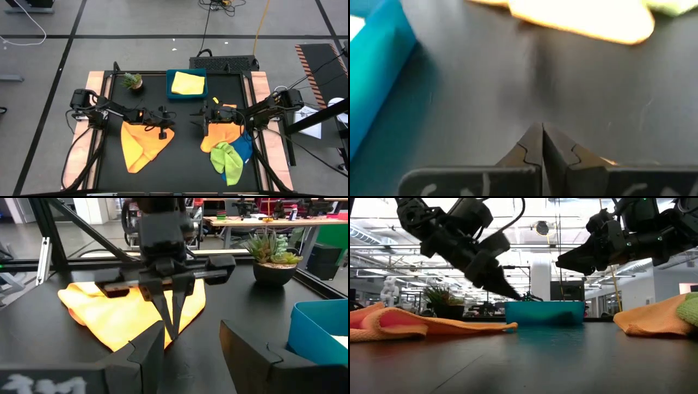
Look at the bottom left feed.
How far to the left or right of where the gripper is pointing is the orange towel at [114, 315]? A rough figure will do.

13 centimetres to the left, roughly.

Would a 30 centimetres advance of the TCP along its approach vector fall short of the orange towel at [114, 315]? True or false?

false

